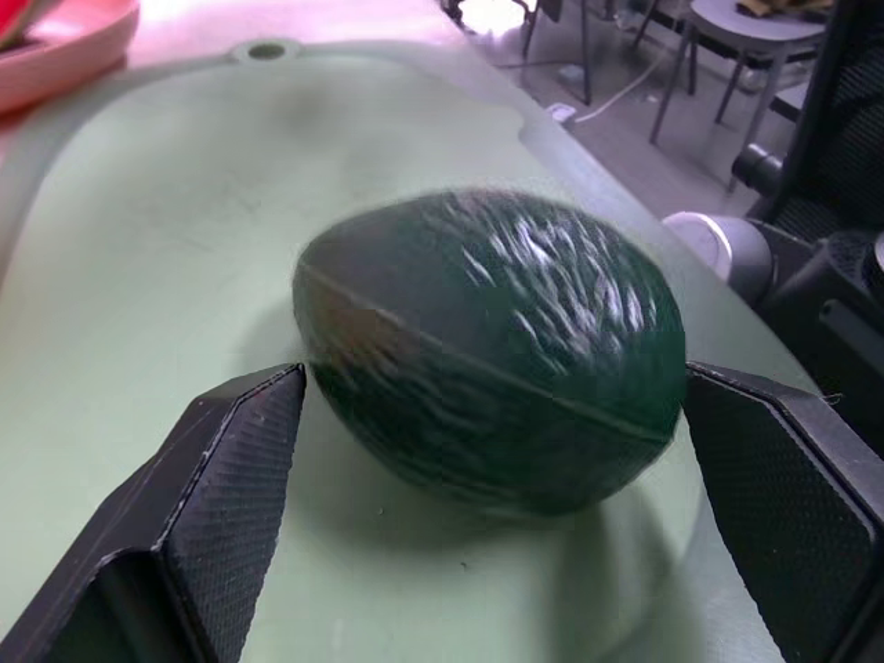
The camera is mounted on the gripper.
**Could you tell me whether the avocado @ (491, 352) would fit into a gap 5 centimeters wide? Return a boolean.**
false

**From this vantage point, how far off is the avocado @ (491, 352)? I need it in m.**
Roughly 0.078 meters from the viewpoint.

